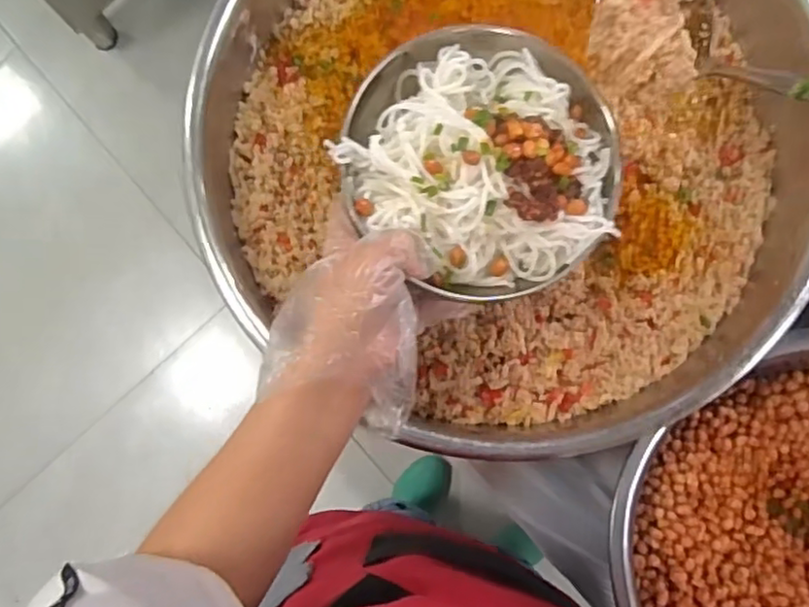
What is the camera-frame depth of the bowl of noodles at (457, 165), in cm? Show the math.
Opposite edges: (331, 156), (620, 156)
Actual size across the line of sight ≈ 18.1 cm
Size in pixels = 620 - 331 = 289 px
Focal length ≈ 650 px
Depth = focal length × actual size / size in pixels = 650 × 18.1 / 289 = 40.7 cm
